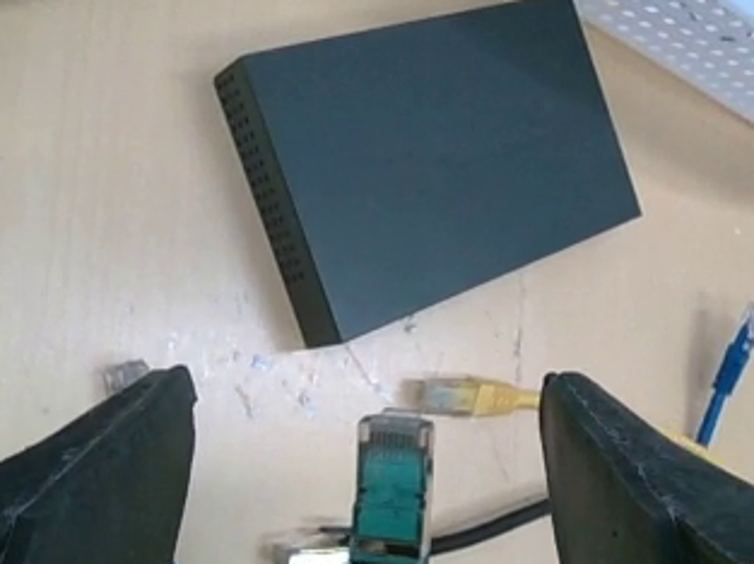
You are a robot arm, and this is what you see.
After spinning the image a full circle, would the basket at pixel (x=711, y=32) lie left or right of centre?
right
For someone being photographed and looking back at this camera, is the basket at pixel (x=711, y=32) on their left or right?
left
